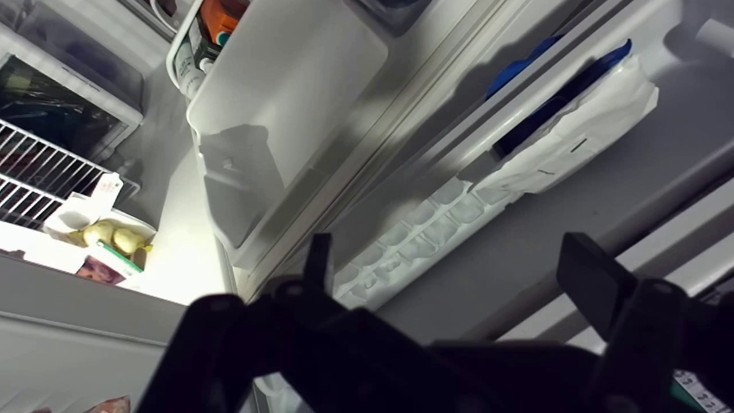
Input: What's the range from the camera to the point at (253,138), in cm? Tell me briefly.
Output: The point at (253,138) sits 80.8 centimeters from the camera.
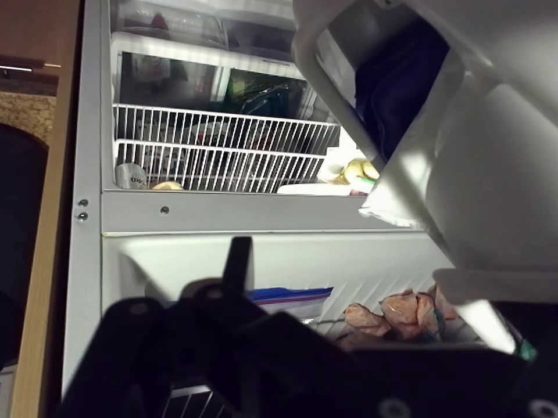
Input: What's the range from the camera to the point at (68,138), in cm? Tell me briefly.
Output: The point at (68,138) sits 57.0 centimeters from the camera.
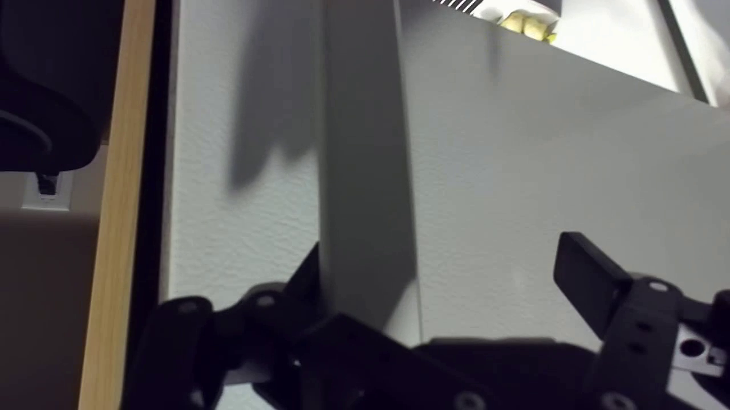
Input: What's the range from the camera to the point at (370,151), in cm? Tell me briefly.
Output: The point at (370,151) sits 13.5 centimeters from the camera.
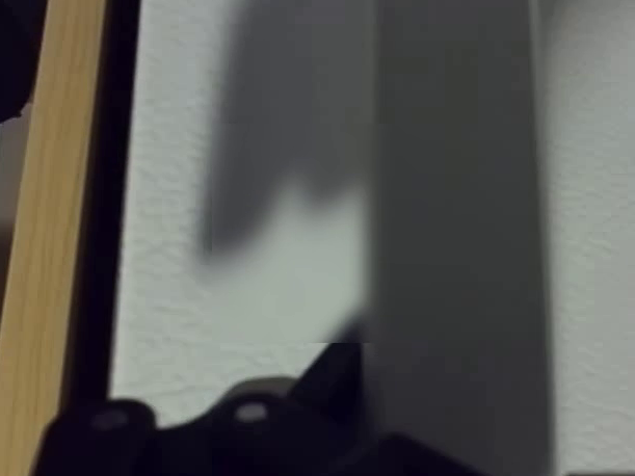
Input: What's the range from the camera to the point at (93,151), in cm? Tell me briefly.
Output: The point at (93,151) sits 26.8 centimeters from the camera.
